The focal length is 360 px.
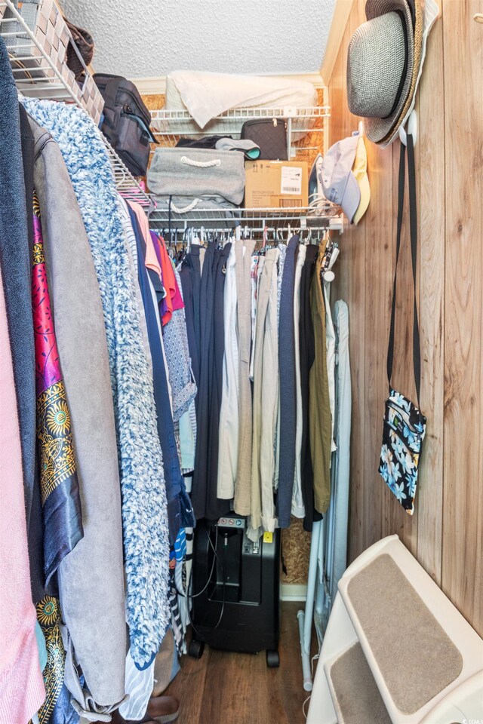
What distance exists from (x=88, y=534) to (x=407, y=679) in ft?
1.81

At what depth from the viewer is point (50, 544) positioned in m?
0.48

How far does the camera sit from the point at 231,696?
55.2 inches

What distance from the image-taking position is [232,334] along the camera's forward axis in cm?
135

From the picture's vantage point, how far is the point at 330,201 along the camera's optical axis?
1354 mm

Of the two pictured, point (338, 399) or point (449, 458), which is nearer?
point (449, 458)

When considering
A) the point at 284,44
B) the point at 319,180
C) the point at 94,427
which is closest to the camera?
the point at 94,427

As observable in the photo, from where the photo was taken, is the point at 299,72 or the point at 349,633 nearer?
the point at 349,633

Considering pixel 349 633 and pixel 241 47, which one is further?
pixel 241 47

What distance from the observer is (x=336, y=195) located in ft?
4.15

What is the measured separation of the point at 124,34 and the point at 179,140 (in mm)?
431

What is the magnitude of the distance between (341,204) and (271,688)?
188cm

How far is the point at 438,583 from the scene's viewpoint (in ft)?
2.33

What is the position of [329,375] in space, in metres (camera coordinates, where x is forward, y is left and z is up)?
(1.36, -0.33, -0.05)

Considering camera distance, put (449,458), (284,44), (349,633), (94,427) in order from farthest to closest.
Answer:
(284,44) > (349,633) > (449,458) > (94,427)

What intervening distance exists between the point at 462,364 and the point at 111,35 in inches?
74.6

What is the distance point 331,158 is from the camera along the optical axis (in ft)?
4.03

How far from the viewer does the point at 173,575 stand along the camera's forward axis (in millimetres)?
1266

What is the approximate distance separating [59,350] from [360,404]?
1.02 metres

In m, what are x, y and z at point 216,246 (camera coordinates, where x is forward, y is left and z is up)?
(1.42, 0.10, 0.46)

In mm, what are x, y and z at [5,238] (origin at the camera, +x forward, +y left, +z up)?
(447, 291, 153)

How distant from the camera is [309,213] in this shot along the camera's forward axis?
1496 mm

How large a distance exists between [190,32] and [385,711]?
225cm
